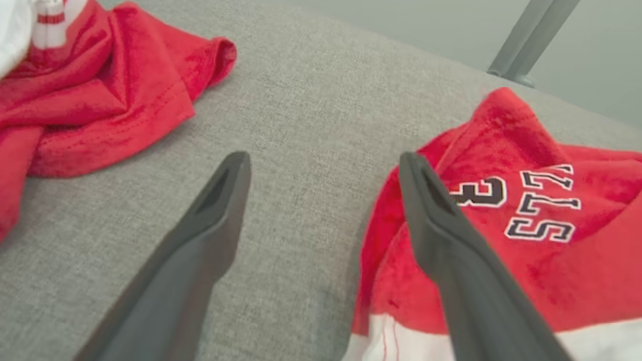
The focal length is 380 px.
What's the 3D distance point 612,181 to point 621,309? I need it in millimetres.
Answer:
I'd say 67 mm.
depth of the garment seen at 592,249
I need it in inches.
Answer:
Around 6.1 in.
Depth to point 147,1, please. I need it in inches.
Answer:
10.6 in.
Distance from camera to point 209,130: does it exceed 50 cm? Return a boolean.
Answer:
false
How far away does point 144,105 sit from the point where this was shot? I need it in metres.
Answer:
0.170 m.
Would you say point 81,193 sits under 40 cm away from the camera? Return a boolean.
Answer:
true
